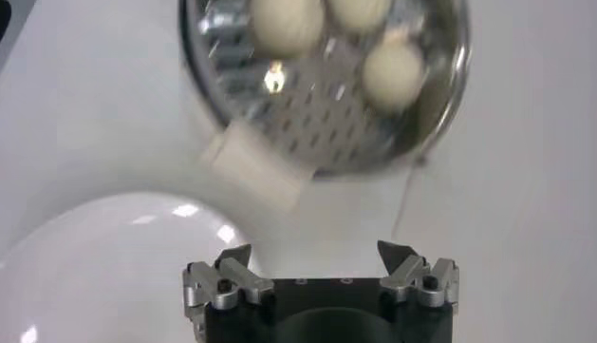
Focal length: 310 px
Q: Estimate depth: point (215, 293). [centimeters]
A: 14.4 cm
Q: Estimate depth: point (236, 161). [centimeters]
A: 25.9 cm
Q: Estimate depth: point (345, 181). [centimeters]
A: 52.9 cm
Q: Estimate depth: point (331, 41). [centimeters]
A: 35.6 cm
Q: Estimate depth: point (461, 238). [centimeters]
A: 61.1 cm
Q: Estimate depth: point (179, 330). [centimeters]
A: 41.3 cm
